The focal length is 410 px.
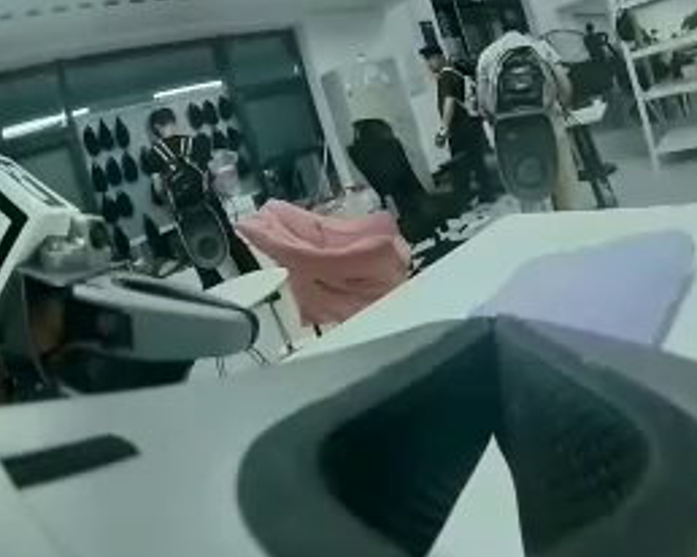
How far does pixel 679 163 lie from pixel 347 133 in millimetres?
3482

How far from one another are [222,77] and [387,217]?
10.109 ft

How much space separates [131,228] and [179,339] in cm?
432.1

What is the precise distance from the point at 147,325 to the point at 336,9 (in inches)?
210.51

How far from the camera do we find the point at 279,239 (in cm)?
197.5

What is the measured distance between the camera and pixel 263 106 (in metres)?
4.550

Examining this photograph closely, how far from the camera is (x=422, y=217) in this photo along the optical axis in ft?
8.034

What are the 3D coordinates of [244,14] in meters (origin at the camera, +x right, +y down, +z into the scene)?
(-1.322, -2.712, 3.992)

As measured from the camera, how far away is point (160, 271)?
418.3 cm

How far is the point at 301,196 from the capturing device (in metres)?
4.937

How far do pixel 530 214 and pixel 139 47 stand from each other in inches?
179.09

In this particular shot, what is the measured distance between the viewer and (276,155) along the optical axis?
15.428ft

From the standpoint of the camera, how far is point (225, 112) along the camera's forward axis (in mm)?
4359

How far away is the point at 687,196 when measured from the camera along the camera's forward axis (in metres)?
2.029

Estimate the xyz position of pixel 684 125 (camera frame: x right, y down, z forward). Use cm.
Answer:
(306.2, -121.4, 273.3)

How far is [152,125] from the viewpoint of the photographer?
158.43 inches

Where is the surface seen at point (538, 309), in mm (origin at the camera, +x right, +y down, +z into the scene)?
(212, 46, 453)

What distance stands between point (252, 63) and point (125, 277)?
4.878m
